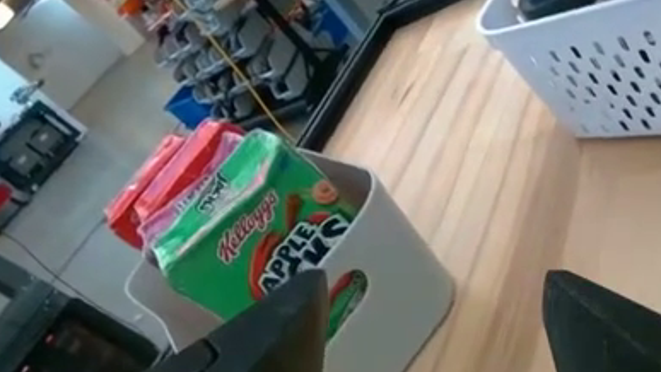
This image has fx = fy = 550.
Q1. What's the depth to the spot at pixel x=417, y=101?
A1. 471 millimeters.

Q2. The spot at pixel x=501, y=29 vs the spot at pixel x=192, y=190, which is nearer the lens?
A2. The spot at pixel x=501, y=29.

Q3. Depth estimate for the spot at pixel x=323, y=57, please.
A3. 3396 millimeters.

